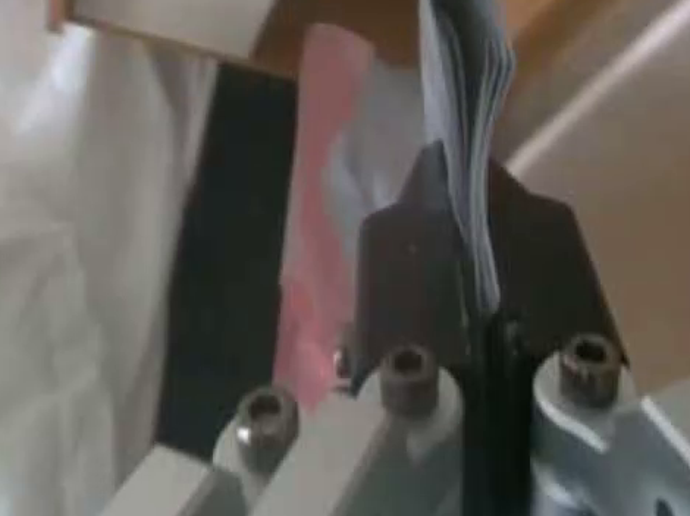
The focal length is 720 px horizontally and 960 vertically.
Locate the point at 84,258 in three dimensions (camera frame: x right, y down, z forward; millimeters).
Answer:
(-216, -1, 608)

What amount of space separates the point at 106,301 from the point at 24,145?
0.13 metres

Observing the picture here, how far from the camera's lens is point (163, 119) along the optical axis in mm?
672

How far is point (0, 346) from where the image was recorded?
54.2 cm

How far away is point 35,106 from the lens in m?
0.65

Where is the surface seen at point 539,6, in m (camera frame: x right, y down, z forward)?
(0.172, -0.167, 0.607)

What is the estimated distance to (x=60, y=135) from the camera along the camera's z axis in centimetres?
64.2

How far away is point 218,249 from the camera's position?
687 millimetres

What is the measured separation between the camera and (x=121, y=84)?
66.8 centimetres

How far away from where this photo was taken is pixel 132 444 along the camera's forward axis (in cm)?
60.8

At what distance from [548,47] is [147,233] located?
0.39 meters

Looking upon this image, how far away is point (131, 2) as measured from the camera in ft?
1.89

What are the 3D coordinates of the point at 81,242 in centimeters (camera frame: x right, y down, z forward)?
(-22.0, -1.1, 61.1)

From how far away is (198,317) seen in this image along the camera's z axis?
669mm
